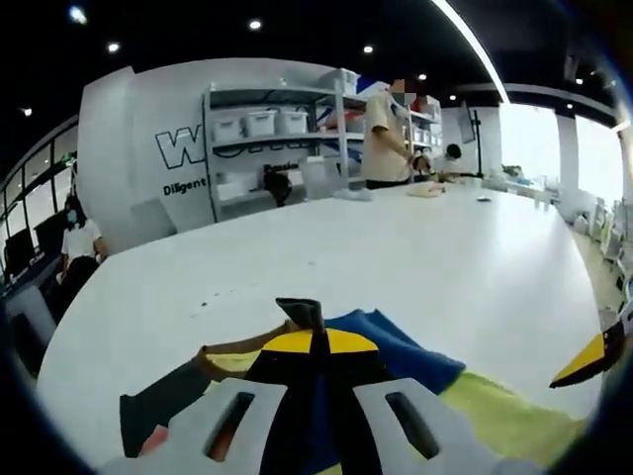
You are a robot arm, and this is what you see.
| more remote of the point at <234, 116> and the point at <378, 240> | the point at <234, 116> |
| more remote of the point at <164, 203> and the point at <264, 105> | the point at <264, 105> |
| more remote of the point at <321, 98> and the point at <217, 173> | the point at <321, 98> |
| the point at <274, 118> camera depth | 1.90 meters |
| true distance the point at <264, 105> to the point at <378, 240> | 2.56 meters |
| the point at <274, 118> ↔ the point at <234, 116> distance | 0.61 meters |
